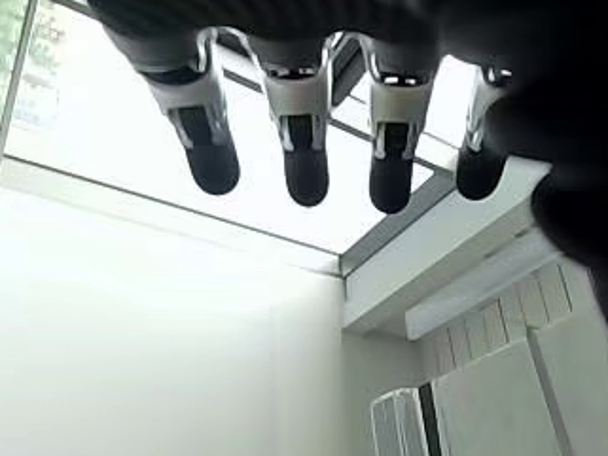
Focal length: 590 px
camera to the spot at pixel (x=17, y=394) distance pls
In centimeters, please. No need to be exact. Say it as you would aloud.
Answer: Two hundred seventy-six centimetres.
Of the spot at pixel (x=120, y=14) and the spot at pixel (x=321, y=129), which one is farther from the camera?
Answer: The spot at pixel (x=321, y=129).
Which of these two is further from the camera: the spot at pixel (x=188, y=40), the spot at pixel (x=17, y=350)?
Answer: The spot at pixel (x=17, y=350).
